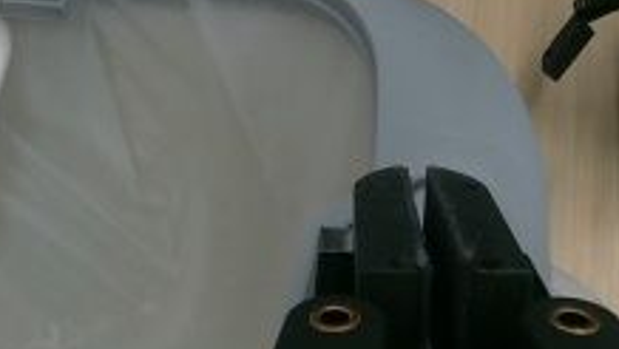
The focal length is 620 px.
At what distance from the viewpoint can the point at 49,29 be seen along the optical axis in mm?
206

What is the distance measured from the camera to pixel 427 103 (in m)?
0.136

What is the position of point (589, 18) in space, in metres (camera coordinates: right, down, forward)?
(0.178, -0.099, 0.377)

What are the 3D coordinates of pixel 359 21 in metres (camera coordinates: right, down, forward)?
(0.013, -0.039, 0.158)

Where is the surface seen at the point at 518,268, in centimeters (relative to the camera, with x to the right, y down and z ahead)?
(2.5, 1.1, 7.2)

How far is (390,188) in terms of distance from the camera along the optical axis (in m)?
0.095

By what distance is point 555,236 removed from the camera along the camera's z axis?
1.226ft

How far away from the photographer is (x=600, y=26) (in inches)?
18.13

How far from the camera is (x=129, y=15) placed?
207 mm

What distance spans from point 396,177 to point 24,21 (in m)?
0.153

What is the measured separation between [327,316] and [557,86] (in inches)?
16.45

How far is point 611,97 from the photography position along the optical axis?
42.4cm

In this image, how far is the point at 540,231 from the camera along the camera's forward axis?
10.2 cm

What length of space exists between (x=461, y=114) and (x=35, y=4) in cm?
13.4

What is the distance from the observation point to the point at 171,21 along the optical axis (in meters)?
0.206

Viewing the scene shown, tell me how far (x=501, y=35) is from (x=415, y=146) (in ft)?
1.251

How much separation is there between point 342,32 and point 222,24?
0.048m

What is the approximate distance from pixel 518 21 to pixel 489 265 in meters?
0.449
